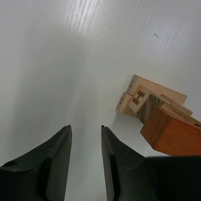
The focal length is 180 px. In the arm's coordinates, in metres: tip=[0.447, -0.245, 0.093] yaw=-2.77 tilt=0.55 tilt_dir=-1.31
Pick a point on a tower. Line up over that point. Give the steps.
Tower: pixel (164, 118)
Spot straight below the gripper: (83, 102)
Error right in the picture: about 0.063 m
Error up in the picture: about 0.013 m (as if seen from straight overhead; perspective puts the point's pixel below the landing spot)
Picture right, in the arm's axes = (cos(yaw), sin(yaw)) = (cos(-2.77), sin(-2.77)) = (-0.932, -0.363)
Picture up, in the arm's axes = (-sin(yaw), cos(yaw)) = (0.363, -0.932)
Move = error right * picture right + error up * picture up = 0.063 * (-0.932, -0.363) + 0.013 * (0.363, -0.932) = (-0.054, -0.035) m
Target = tip + move = (0.447, -0.245) + (-0.054, -0.035) = (0.393, -0.280) m
Distance to move = sqrt((-0.054)^2 + (-0.035)^2) = 0.064 m
Already lined up (within 0.02 m)? 0.064 >= 0.02, so no
